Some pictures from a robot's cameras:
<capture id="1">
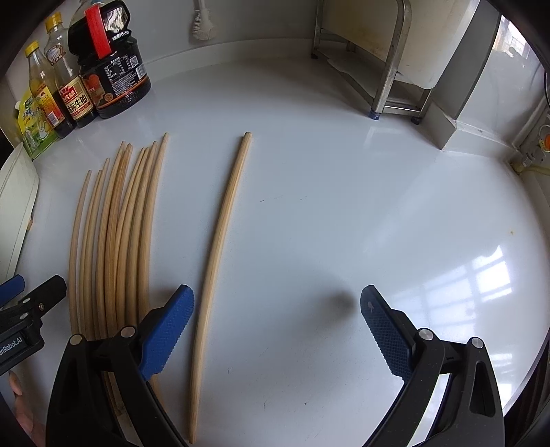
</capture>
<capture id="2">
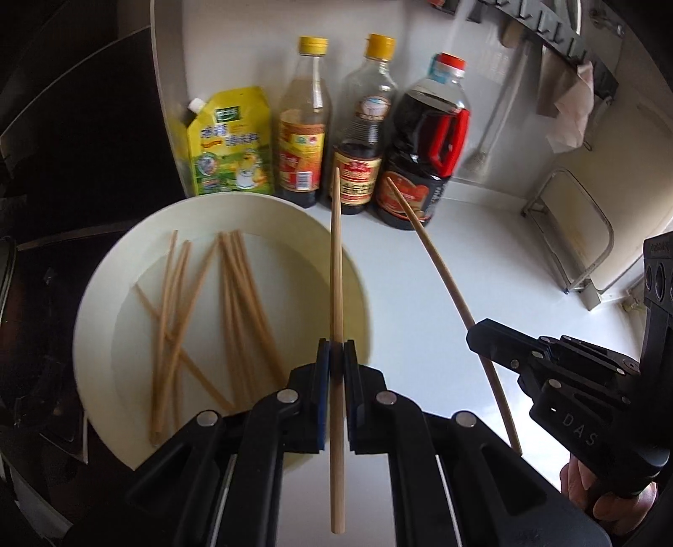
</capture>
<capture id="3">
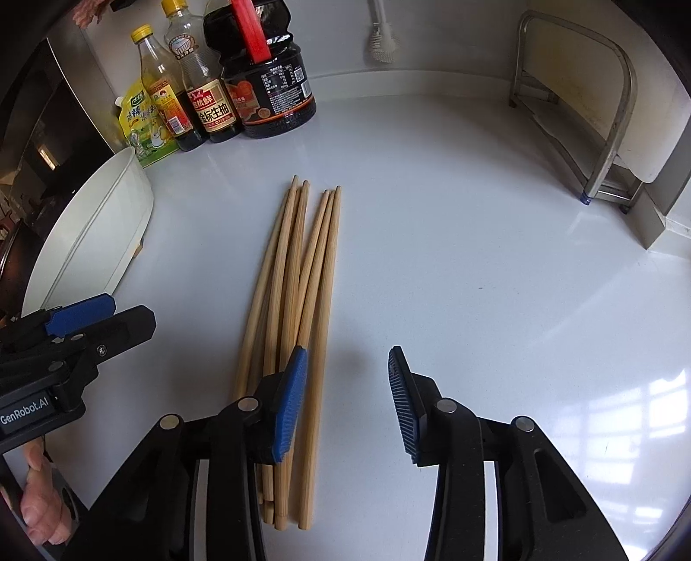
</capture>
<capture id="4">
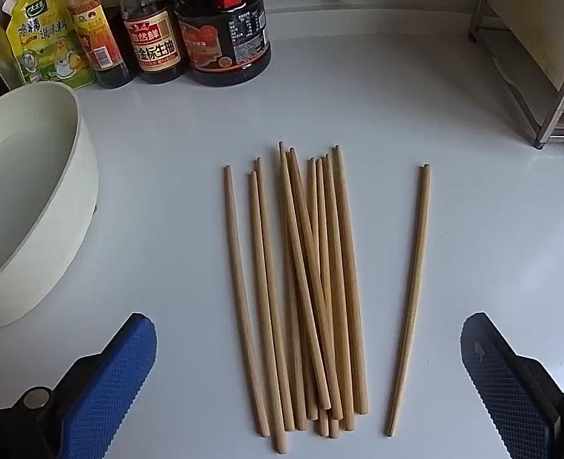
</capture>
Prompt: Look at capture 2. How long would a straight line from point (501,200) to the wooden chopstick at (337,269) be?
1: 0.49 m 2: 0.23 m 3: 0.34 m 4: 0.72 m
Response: 1: 0.49 m

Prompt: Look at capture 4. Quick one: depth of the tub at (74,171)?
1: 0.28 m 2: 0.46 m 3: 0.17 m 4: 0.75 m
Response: 1: 0.28 m

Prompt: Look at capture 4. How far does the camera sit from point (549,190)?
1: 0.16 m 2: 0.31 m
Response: 2: 0.31 m

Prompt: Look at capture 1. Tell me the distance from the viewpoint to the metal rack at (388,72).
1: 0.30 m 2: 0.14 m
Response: 2: 0.14 m

